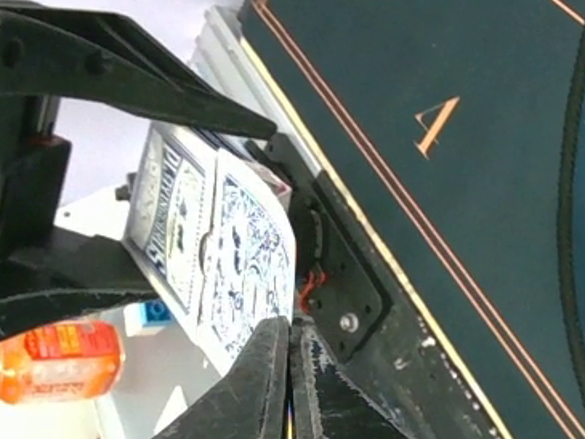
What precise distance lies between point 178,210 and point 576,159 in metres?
0.22

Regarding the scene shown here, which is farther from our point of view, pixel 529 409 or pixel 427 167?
pixel 427 167

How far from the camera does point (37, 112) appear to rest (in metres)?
0.25

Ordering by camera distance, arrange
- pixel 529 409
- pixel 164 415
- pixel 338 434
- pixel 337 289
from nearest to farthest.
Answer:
1. pixel 338 434
2. pixel 529 409
3. pixel 337 289
4. pixel 164 415

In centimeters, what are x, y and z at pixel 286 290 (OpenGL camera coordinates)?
(-0.2, -2.0, -19.3)

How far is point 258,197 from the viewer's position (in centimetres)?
20.0

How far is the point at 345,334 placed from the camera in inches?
19.92

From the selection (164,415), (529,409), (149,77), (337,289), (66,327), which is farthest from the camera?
(66,327)

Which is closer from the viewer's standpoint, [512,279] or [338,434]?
[338,434]

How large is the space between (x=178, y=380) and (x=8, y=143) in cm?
54.3

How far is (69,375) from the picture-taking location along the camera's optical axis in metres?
0.84

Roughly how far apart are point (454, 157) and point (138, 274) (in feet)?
0.76

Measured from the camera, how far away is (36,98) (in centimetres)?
24.9

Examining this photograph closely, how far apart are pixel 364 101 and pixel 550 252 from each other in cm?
19.3

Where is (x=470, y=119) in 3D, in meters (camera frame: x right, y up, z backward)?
(0.108, 0.060, -0.422)

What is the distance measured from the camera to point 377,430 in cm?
8.5

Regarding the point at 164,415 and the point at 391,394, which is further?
the point at 164,415

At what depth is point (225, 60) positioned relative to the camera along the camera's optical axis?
688 millimetres

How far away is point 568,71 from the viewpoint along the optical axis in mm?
364

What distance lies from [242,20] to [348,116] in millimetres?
220

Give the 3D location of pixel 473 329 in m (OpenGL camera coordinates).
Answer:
(0.109, -0.066, -0.415)

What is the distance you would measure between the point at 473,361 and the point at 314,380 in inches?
13.19

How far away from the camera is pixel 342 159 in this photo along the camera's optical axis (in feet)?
1.73
